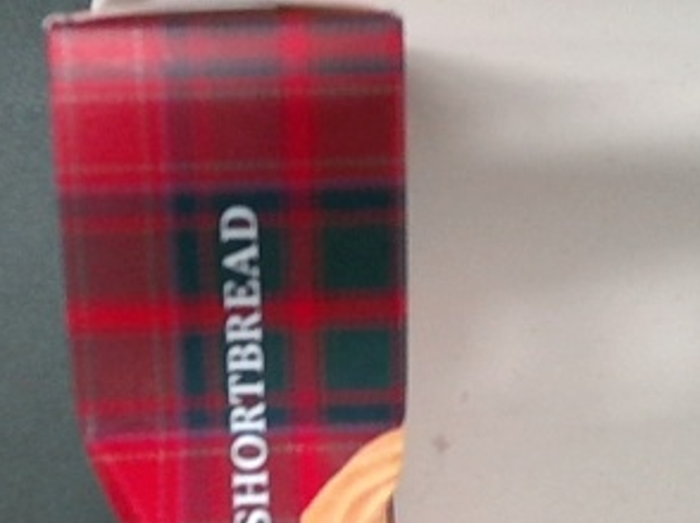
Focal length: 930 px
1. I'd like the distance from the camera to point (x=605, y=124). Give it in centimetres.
20.9 cm
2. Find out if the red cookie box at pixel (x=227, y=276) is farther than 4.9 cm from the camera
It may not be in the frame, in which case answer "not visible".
yep
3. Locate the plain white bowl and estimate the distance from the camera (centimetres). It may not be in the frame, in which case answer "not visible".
not visible
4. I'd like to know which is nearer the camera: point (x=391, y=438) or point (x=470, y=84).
point (x=391, y=438)
